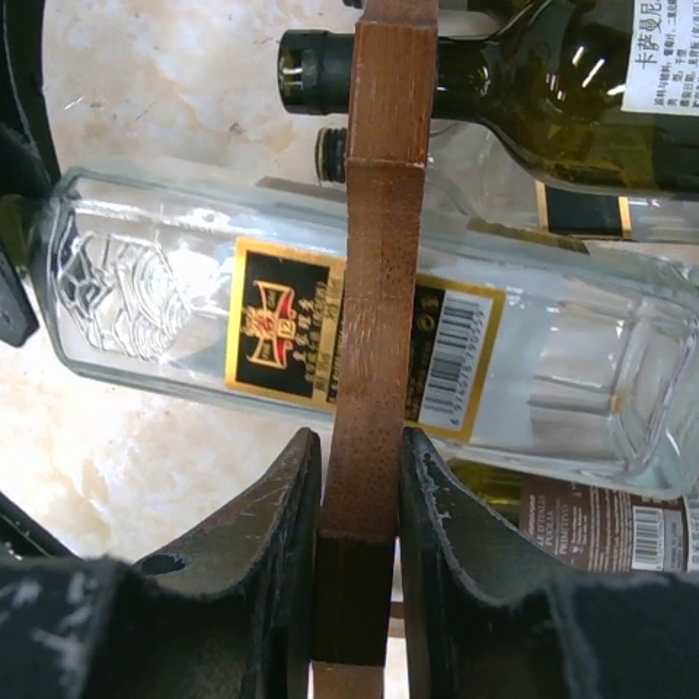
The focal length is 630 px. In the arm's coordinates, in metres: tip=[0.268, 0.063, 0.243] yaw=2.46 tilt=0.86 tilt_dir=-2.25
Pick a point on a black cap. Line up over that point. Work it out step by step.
Black cap: at (316, 51)
Spot straight below the gripper: (362, 440)
Error right in the picture ≈ -0.018 m
Error up in the picture ≈ 0.123 m
Picture right, in the arm's axes = (cos(yaw), sin(yaw)) = (cos(2.46), sin(2.46)) = (-0.777, 0.630)
Picture up, in the arm's axes = (-sin(yaw), cos(yaw)) = (-0.630, -0.777)
Move = error right × picture right + error up × picture up = -0.018 × (-0.777, 0.630) + 0.123 × (-0.630, -0.777) = (-0.064, -0.107) m
Target = tip + move = (0.268, 0.063) + (-0.064, -0.107) = (0.204, -0.044) m
Length of the move = √((-0.064)² + (-0.107)²) = 0.125 m
Already lined up (within 0.02 m)? 0.125 ≥ 0.02, so no
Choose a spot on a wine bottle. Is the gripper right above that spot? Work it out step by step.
Wine bottle: at (479, 185)
Spot straight below the gripper: (362, 440)
Error right in the picture ≈ 0.055 m
Error up in the picture ≈ 0.102 m
Picture right, in the arm's axes = (cos(yaw), sin(yaw)) = (cos(2.46), sin(2.46)) = (-0.777, 0.630)
Picture up, in the arm's axes = (-sin(yaw), cos(yaw)) = (-0.630, -0.777)
Move = error right × picture right + error up × picture up = 0.055 × (-0.777, 0.630) + 0.102 × (-0.630, -0.777) = (-0.107, -0.045) m
Target = tip + move = (0.268, 0.063) + (-0.107, -0.045) = (0.161, 0.018) m
Length of the move = √((-0.107)² + (-0.045)²) = 0.116 m
Lined up (within 0.02 m)? 0.116 ≥ 0.02, so no
